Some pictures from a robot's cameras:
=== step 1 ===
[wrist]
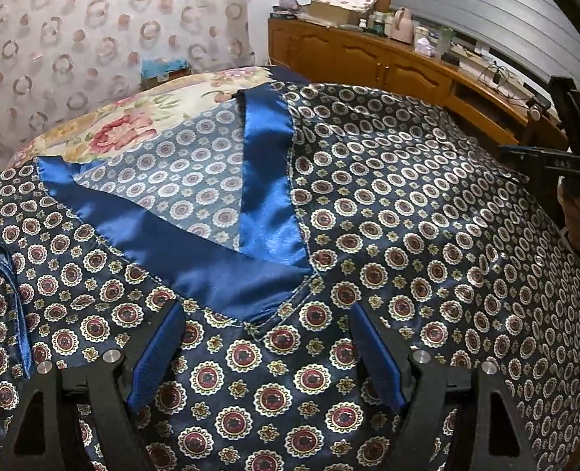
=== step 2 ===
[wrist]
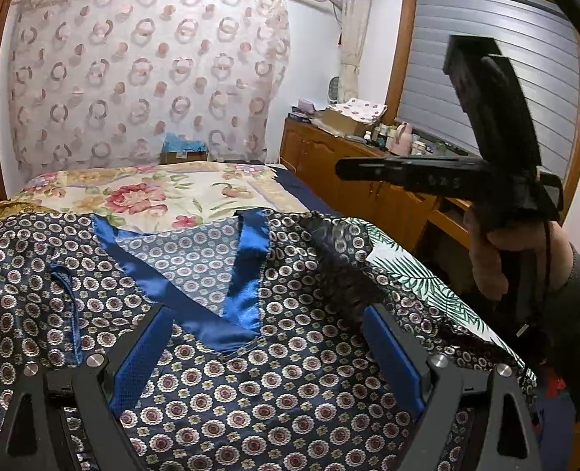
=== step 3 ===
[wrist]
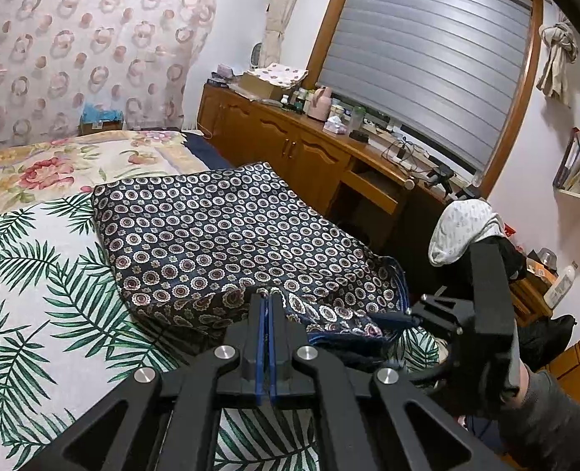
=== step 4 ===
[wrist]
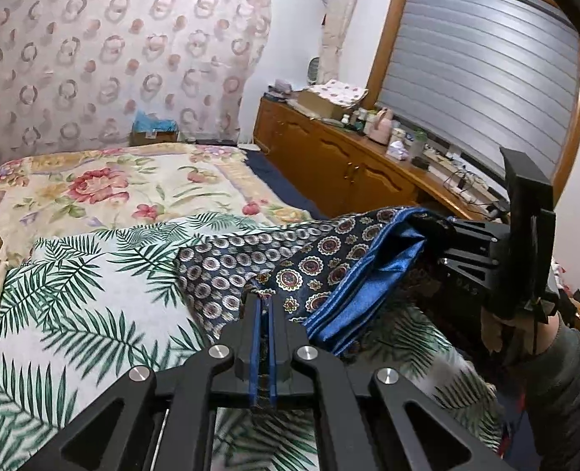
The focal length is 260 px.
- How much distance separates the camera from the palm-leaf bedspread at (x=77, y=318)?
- about 6.7in
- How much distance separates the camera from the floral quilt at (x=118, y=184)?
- about 32.3in
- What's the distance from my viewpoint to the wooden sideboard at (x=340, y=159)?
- about 59.0in
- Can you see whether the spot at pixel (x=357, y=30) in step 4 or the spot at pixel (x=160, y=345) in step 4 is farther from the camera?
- the spot at pixel (x=357, y=30) in step 4
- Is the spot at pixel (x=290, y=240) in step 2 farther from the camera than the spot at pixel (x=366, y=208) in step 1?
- yes
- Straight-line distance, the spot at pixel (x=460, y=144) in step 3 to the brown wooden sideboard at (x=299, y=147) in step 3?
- about 39.0in
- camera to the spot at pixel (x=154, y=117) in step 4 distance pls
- about 61.2in
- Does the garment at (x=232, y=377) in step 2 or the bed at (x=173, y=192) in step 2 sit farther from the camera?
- the bed
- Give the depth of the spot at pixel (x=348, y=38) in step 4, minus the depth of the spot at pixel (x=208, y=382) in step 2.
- 56.1in
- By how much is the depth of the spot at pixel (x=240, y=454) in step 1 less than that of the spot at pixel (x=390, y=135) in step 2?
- 61.4in
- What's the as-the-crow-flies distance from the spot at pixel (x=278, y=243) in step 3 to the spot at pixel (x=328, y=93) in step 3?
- about 61.3in
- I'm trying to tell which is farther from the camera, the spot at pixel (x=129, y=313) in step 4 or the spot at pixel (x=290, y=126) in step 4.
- the spot at pixel (x=290, y=126) in step 4
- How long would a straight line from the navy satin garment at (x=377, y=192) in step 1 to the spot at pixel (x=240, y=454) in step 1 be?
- about 6.8in
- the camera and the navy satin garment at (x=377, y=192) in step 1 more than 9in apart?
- no
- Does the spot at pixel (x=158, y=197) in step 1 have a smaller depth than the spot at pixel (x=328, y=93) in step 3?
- yes
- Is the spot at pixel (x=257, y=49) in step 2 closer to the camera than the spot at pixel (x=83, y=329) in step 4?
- no
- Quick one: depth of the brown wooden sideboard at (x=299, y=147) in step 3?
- about 57.0in
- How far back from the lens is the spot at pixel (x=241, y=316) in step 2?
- about 9.0in
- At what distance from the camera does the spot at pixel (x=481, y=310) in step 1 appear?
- about 4.7in
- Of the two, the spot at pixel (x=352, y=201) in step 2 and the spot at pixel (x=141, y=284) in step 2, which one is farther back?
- the spot at pixel (x=352, y=201) in step 2
